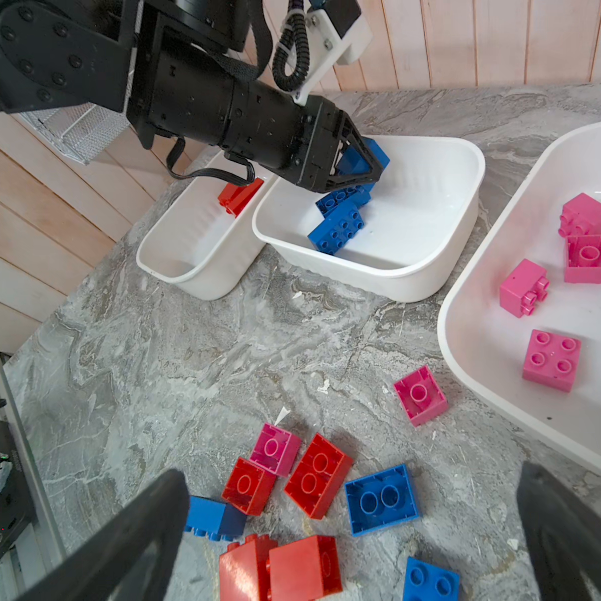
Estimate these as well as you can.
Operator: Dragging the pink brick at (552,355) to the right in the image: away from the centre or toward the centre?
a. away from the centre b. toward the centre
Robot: a.
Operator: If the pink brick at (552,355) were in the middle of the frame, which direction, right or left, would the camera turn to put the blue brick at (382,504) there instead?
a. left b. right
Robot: a.
